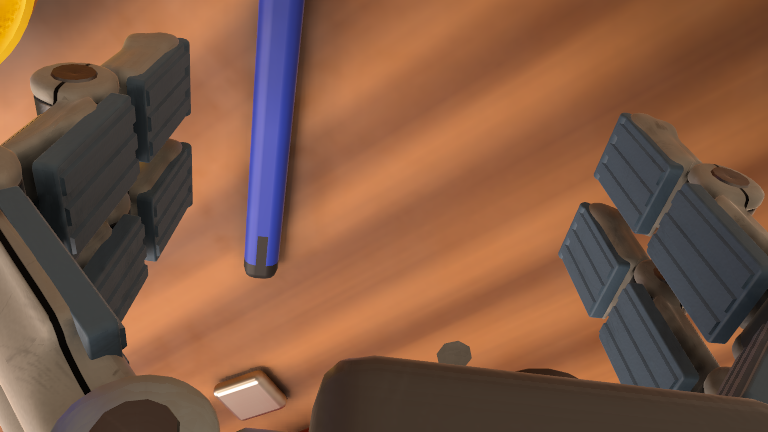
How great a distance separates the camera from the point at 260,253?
228 mm

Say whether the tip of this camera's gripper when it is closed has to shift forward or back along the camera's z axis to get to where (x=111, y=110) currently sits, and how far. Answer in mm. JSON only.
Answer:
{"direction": "back", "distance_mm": 49}

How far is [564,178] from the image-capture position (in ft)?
0.725

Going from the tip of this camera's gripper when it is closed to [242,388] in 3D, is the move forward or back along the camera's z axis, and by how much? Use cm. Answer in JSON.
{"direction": "forward", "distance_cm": 13.2}

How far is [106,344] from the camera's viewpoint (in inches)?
2.49

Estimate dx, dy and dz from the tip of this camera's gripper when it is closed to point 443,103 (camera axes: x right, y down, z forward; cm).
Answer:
(1.8, -2.8, 5.4)

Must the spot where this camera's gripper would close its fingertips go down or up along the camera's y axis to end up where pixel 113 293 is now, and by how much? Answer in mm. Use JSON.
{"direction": "down", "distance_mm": 28}

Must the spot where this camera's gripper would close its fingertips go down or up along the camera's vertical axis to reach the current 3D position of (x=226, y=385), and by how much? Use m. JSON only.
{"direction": "down", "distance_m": 0.097}

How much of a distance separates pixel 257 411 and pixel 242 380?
0.022 m

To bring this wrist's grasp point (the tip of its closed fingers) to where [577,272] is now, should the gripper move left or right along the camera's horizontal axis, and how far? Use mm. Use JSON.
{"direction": "right", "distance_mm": 50}

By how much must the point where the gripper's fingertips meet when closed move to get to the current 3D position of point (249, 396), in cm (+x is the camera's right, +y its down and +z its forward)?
(-7.1, 10.3, 13.5)

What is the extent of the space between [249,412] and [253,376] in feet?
0.084

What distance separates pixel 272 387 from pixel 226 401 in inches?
0.98

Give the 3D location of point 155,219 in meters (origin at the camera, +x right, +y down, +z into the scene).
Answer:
(-0.053, 0.001, 0.132)

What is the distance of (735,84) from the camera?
0.199 metres

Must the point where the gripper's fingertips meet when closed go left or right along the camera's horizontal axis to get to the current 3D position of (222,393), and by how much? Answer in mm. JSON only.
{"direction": "left", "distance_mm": 84}

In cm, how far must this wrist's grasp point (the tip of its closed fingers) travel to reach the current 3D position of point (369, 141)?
6.5

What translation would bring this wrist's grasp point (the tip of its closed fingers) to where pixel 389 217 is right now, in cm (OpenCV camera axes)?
(-0.1, 1.3, 8.2)

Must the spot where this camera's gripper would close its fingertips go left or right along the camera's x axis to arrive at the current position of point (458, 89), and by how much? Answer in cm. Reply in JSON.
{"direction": "right", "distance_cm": 2.3}

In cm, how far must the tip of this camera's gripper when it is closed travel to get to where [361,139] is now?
6.5
